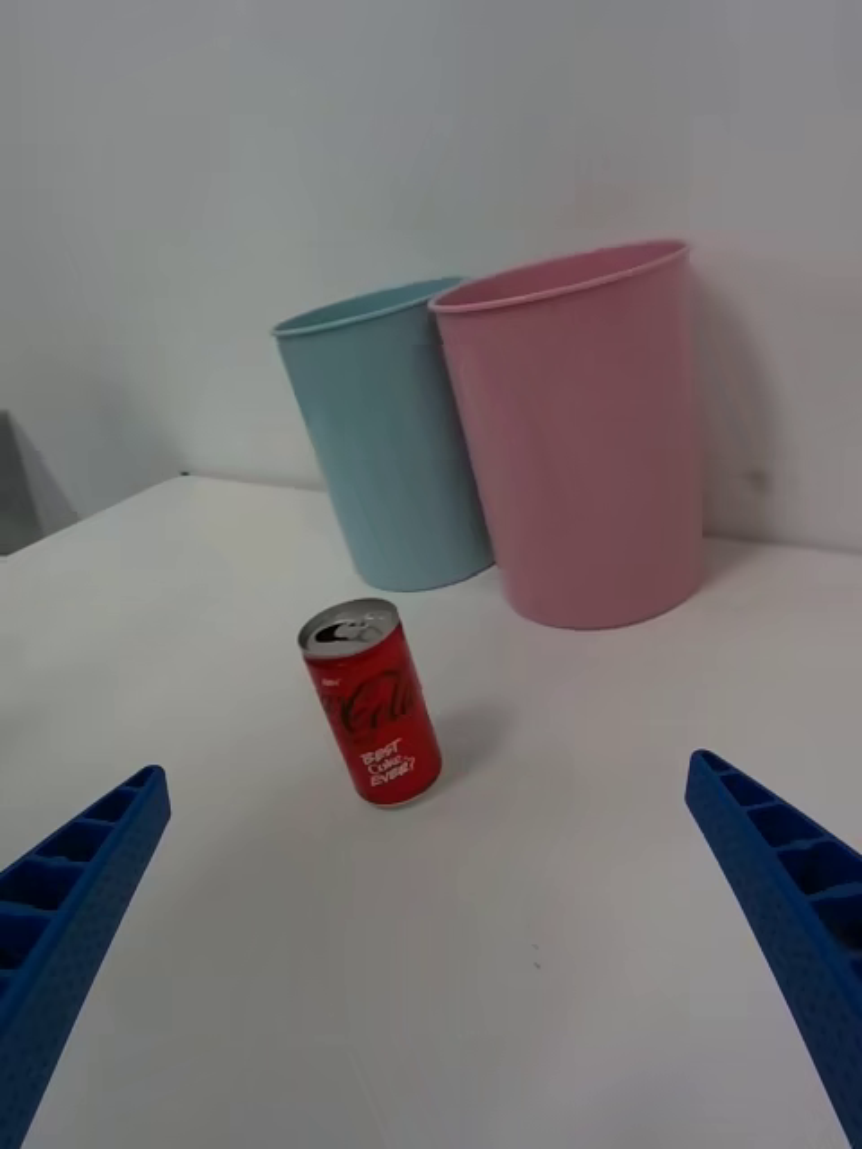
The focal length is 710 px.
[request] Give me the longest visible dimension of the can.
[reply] about 0.11 m
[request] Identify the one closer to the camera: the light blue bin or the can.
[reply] the can
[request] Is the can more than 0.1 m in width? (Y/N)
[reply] N
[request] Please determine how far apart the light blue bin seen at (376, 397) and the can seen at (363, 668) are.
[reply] about 0.25 m
